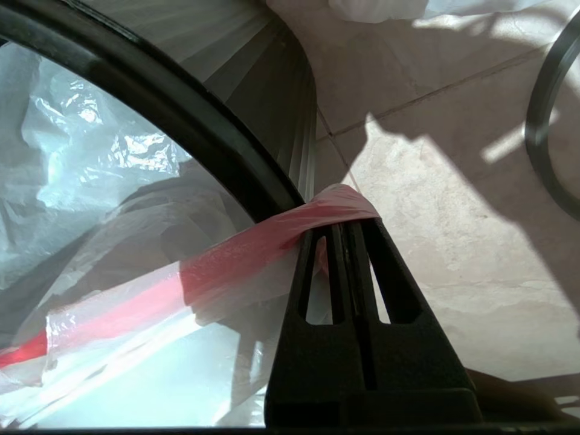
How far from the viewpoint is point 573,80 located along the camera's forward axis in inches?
11.85

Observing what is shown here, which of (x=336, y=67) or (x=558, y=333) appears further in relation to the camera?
(x=558, y=333)

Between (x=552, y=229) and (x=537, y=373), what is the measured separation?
249 millimetres

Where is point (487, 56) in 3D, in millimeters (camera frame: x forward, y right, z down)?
(309, 161, -131)

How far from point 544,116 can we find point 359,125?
160 mm

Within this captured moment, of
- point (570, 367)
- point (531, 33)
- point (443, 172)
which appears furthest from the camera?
point (570, 367)

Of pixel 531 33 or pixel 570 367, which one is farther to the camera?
pixel 570 367

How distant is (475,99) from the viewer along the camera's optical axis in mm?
331

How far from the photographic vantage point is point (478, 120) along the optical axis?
0.341 metres

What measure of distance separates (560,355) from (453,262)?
0.706 feet

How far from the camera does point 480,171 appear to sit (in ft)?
1.219

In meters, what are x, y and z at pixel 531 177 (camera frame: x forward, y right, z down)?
(0.364, 0.233, -0.039)

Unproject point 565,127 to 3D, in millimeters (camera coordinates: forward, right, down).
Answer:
(325, 239, -78)

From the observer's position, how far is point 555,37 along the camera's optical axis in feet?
0.941

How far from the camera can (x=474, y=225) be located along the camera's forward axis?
0.408 metres

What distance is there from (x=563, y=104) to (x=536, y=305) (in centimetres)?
25.2

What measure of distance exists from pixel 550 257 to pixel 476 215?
9.9 centimetres

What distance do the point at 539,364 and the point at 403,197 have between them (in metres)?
0.323

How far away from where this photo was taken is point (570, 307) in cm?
44.3

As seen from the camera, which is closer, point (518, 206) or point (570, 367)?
point (518, 206)

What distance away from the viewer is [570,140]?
33.0cm

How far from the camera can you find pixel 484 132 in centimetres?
34.7

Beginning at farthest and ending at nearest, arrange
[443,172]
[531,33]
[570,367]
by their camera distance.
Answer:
[570,367] > [443,172] > [531,33]
